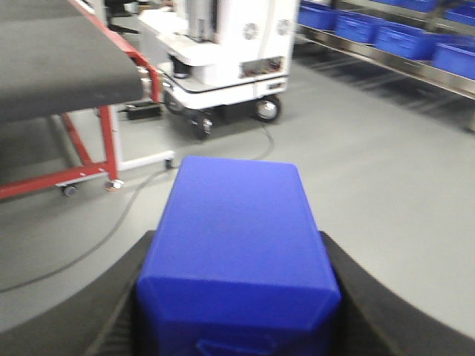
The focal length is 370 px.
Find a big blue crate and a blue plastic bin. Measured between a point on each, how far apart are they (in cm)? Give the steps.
Big blue crate: pixel (236, 279), depth ≈ 8.6 cm
Blue plastic bin: pixel (456, 58), depth ≈ 234.1 cm
Gap across the image ≈ 154.9 cm
Depth gap = 234.1 − 8.6 = 225.5 cm
Straight-line distance = √(gap across the image² + depth gap²) = √(154.9² + 225.5²) = 273.6 cm
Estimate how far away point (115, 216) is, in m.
1.60
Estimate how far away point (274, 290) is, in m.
0.09
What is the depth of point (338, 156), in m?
2.13
